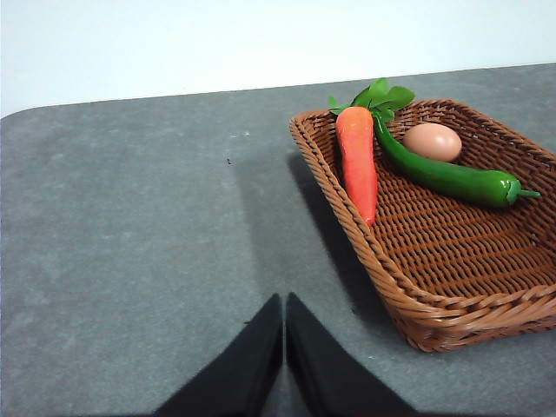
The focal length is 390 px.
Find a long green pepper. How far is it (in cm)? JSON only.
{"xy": [483, 187], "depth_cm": 33.4}
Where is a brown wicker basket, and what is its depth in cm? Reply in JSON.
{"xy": [462, 273], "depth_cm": 28.8}
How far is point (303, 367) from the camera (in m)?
0.084
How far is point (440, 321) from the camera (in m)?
0.189
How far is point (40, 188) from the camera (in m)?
0.440
